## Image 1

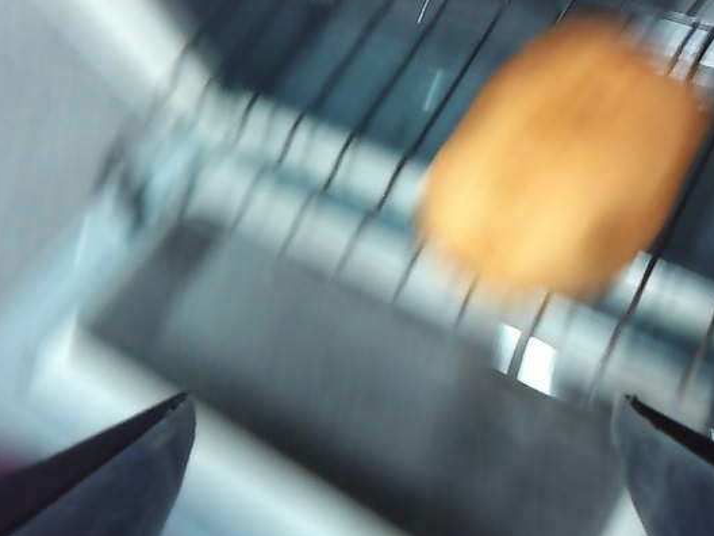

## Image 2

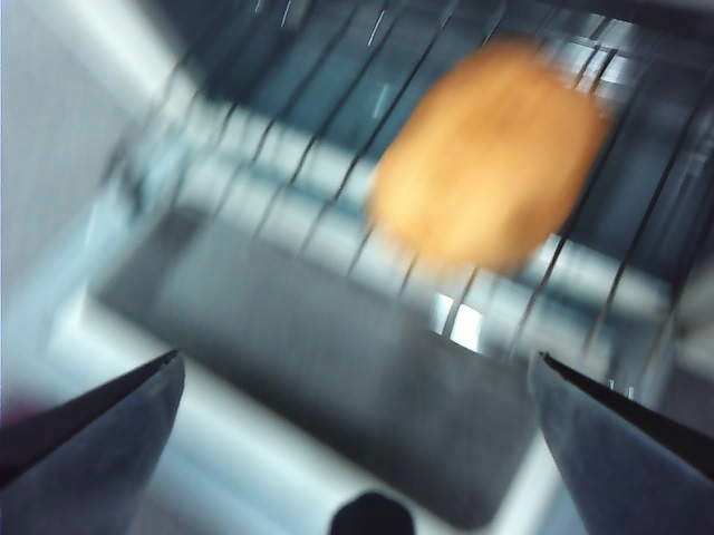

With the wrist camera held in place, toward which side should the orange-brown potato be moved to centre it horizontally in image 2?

left

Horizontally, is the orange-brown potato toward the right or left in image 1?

right

